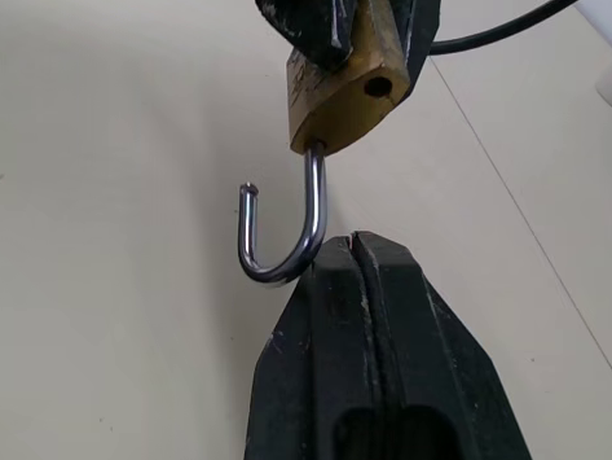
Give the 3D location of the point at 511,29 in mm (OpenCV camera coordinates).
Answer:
(82, -80, 198)

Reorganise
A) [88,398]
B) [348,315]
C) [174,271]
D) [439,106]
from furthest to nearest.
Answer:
[439,106], [174,271], [88,398], [348,315]

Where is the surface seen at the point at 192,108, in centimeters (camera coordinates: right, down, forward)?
(-7.1, -7.6, 31.2)

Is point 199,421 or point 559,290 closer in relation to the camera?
point 199,421

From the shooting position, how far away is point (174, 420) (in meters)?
0.202

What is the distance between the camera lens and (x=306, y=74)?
9.3cm

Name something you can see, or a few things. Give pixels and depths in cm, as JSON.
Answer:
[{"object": "padlock", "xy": [339, 96], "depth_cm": 8.4}]

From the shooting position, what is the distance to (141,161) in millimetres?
273

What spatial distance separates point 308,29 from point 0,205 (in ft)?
0.659

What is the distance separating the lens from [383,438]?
0.198 feet

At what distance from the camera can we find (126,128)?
0.282 meters

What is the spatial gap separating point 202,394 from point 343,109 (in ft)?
0.531

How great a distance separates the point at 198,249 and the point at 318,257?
17.9 centimetres

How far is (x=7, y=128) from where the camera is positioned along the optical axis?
25.2cm

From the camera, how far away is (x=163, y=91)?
31.1cm

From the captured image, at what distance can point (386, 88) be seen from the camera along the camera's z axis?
83 mm

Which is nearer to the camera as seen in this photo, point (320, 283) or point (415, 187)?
point (320, 283)
